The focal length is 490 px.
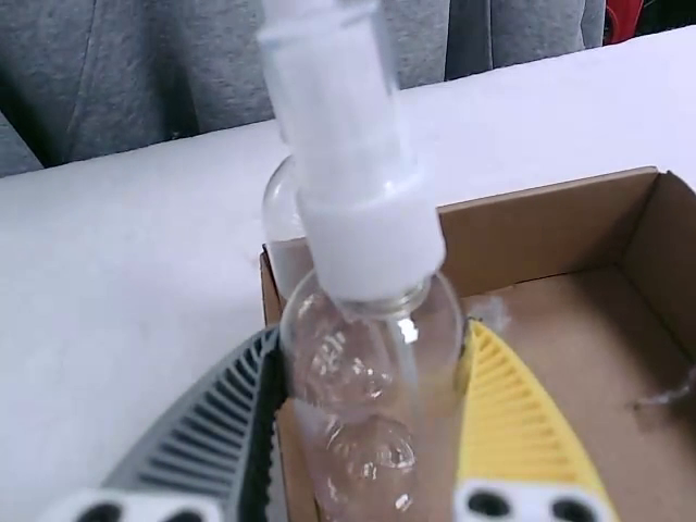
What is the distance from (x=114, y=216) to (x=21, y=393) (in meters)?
0.108

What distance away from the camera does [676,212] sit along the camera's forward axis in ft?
0.589

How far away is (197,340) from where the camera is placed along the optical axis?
0.212m

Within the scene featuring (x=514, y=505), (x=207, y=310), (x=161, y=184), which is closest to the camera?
(x=514, y=505)

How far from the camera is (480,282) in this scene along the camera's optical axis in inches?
8.33

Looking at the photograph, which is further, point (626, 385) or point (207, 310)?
point (207, 310)

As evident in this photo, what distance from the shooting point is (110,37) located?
11.21 inches

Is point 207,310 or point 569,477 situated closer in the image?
point 569,477

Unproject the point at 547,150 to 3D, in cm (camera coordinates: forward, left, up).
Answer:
(29.2, -11.7, 6.6)

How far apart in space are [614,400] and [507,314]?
5.1 cm

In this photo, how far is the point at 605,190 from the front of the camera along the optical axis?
0.191 m

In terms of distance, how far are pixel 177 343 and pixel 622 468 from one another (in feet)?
0.575

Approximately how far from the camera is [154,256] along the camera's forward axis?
25.0 centimetres

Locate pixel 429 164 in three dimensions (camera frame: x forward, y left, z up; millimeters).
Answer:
(289, -47, 57)

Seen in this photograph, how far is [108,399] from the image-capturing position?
195 mm

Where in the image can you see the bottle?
[358,434]

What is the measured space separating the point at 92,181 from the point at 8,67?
0.080 m

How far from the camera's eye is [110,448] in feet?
0.593
